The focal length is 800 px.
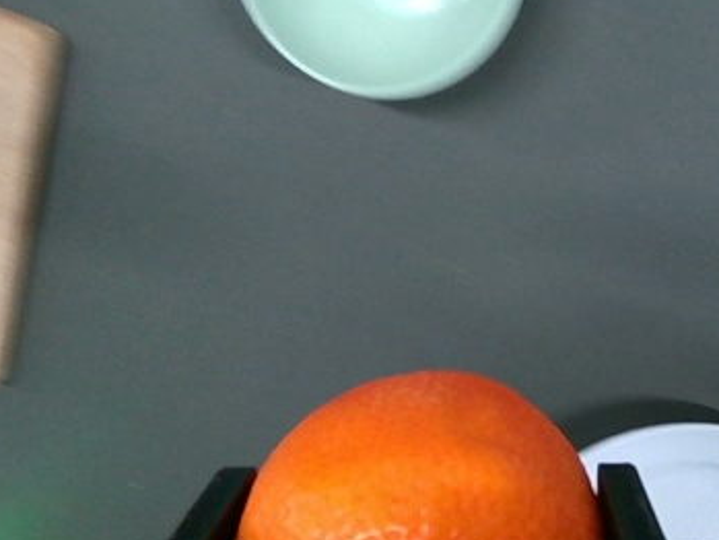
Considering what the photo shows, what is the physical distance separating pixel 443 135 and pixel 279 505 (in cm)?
33.0

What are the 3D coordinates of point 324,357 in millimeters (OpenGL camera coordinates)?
(-20, -54, -509)

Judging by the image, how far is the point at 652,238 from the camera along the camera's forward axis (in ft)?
1.430

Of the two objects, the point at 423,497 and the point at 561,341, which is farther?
the point at 561,341

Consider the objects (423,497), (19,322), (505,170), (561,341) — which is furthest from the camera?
(19,322)

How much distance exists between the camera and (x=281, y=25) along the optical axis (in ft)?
1.276

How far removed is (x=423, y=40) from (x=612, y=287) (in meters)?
0.180

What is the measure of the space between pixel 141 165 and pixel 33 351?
0.153m

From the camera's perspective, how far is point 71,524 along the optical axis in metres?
0.600

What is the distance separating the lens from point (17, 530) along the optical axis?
2.005 ft

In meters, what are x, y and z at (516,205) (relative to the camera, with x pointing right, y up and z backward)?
(0.089, 0.037, -0.446)

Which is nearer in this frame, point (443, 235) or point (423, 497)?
point (423, 497)

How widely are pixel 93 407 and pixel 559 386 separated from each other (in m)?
0.304

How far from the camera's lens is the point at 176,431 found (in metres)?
0.553

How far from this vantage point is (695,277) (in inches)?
17.31

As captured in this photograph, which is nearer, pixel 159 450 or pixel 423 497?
pixel 423 497

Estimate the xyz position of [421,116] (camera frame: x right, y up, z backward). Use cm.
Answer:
(3.5, 8.5, -43.8)

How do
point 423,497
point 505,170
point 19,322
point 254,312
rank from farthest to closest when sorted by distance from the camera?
point 19,322, point 254,312, point 505,170, point 423,497

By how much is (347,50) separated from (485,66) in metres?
0.076

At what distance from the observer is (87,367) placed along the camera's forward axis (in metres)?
0.546

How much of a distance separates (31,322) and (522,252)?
1.029 ft

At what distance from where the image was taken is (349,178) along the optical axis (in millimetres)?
461

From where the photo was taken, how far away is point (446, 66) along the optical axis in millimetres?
374
